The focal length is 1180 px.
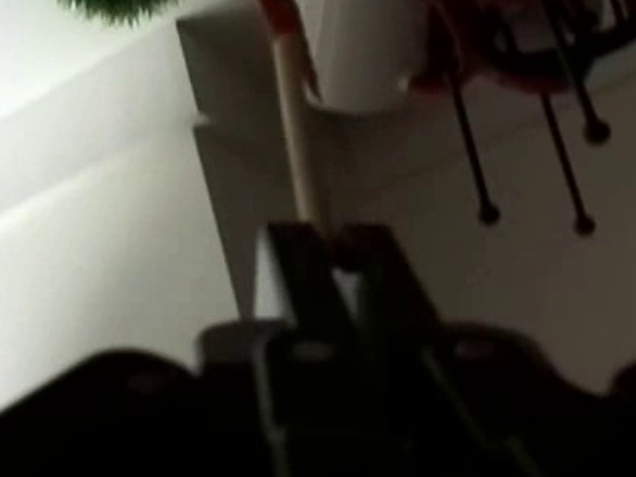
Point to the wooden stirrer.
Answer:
[297, 130]

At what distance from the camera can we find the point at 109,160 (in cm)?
109.3

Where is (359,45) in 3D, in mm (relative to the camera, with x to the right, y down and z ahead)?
(23, -112, 687)

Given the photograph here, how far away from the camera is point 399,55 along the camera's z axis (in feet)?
2.280

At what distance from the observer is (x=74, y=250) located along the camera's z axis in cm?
110.3

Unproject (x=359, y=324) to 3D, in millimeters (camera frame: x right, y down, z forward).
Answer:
(5, 10, 146)

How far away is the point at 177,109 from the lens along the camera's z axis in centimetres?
106.4

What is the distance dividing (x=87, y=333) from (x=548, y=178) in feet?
1.498

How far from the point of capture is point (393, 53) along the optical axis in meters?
0.691

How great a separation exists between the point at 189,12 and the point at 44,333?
0.337 meters

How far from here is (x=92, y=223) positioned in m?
1.095

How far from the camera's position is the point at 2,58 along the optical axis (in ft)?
3.489

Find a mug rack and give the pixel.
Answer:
(591,31)

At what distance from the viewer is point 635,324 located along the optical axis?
1110 millimetres
